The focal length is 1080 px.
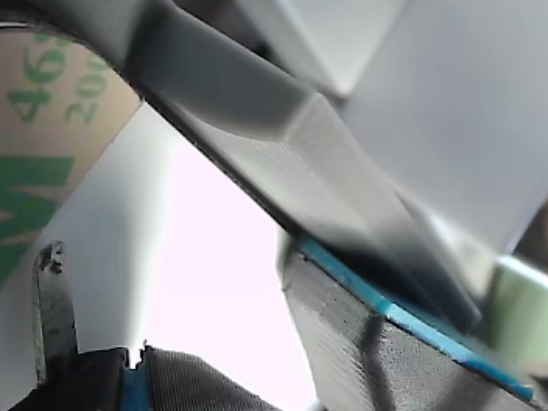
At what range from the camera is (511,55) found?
0.32 m

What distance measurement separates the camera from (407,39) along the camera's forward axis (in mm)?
336

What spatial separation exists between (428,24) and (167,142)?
230 mm

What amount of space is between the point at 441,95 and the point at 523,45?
0.03m

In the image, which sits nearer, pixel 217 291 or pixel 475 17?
pixel 217 291

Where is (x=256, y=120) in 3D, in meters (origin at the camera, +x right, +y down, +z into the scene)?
(-0.002, -0.008, 0.107)

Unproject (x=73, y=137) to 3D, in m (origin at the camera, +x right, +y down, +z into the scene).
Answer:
(-0.020, -0.007, 0.104)

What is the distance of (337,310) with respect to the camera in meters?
0.13

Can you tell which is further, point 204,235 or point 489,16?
point 489,16

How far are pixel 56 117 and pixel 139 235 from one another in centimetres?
2.6

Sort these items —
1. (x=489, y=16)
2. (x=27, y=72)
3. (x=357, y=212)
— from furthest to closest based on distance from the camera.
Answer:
(x=489, y=16)
(x=357, y=212)
(x=27, y=72)

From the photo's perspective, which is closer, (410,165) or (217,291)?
(217,291)

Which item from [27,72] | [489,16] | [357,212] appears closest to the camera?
[27,72]

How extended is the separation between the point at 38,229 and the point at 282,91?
0.03 m

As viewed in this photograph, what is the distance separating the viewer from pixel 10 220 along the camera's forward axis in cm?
10.3

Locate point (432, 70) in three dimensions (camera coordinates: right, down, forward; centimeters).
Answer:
(4.9, -4.2, 33.0)

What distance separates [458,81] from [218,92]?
0.22 m

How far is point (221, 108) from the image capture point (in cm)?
11.0

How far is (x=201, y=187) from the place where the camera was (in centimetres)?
12.7

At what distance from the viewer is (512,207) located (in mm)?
307

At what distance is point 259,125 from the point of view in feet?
0.35

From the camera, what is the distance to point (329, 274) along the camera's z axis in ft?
0.46
